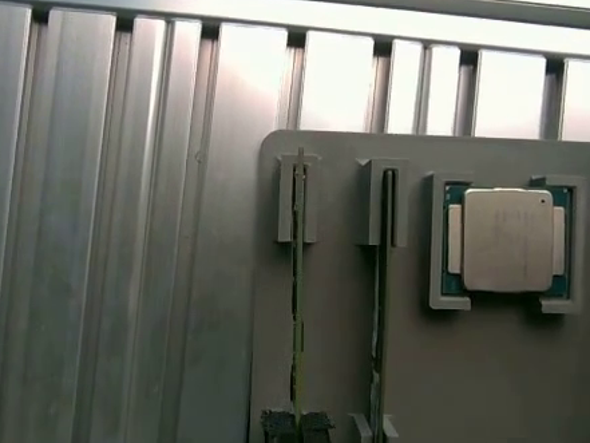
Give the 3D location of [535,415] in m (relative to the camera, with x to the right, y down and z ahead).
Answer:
(0.107, 0.086, 0.236)

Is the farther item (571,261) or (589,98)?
(589,98)

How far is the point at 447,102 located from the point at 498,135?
2.8cm

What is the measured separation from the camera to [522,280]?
223 mm

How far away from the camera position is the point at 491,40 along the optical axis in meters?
0.248

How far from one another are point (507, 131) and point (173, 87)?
15.5 cm

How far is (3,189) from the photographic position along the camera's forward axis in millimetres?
233

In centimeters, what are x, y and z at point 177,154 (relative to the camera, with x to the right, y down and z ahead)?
(-5.4, -3.0, 23.8)

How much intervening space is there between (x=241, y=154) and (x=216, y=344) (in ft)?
0.284

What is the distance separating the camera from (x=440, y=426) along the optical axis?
23.3cm

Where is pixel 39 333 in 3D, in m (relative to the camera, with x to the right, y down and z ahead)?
(-0.116, 0.051, 0.231)

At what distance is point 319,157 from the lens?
0.774 feet

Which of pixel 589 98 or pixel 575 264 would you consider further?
pixel 589 98

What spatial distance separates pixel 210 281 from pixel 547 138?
16.9 cm

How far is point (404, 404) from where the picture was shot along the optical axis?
0.232 m

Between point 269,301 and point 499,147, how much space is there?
0.124 m

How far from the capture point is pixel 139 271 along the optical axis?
0.235 metres

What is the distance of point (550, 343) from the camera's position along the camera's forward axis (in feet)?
0.776

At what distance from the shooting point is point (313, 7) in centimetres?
24.5

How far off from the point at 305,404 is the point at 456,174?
11.9 centimetres
